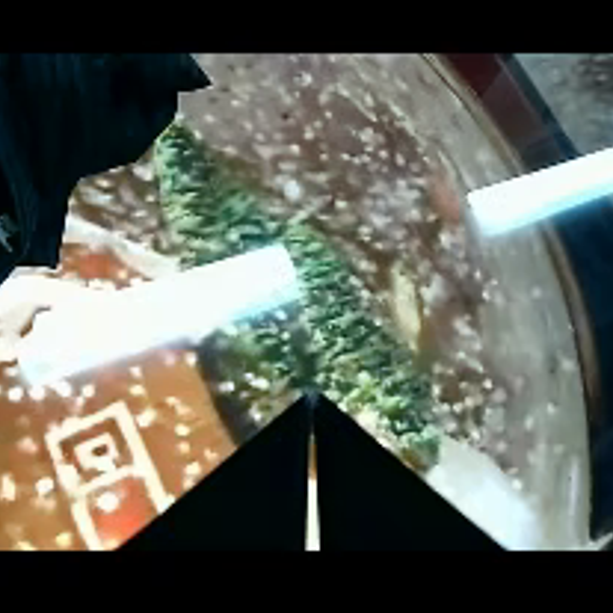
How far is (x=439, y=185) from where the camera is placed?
640mm

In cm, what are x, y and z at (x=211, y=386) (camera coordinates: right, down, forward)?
(-6.6, 5.6, 49.8)

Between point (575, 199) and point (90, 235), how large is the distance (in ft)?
1.491

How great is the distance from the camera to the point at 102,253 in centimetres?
51.1

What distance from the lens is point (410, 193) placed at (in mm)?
625

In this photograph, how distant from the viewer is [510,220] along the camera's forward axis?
65.2cm

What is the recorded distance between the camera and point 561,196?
2.247ft

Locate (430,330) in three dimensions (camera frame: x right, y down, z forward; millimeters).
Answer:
(100, 19, 577)

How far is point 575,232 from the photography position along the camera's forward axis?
0.673 m

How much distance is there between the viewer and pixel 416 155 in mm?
645

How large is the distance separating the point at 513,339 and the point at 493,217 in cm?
11.7

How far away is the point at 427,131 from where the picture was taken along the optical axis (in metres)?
0.662

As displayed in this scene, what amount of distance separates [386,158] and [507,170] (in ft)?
0.416

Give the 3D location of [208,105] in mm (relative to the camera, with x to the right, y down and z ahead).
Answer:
(-81, -168, 591)

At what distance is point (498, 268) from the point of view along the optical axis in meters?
0.626
